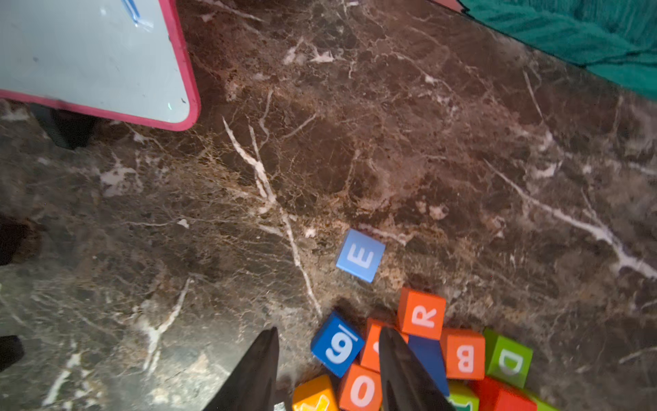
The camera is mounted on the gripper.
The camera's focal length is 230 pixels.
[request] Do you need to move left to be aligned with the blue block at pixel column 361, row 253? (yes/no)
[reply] no
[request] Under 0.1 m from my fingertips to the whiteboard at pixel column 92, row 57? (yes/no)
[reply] no
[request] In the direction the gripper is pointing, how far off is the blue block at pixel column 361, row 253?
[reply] I'd say 0.082 m.
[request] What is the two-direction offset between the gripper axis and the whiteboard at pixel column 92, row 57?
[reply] Move 0.142 m left and 0.103 m up.
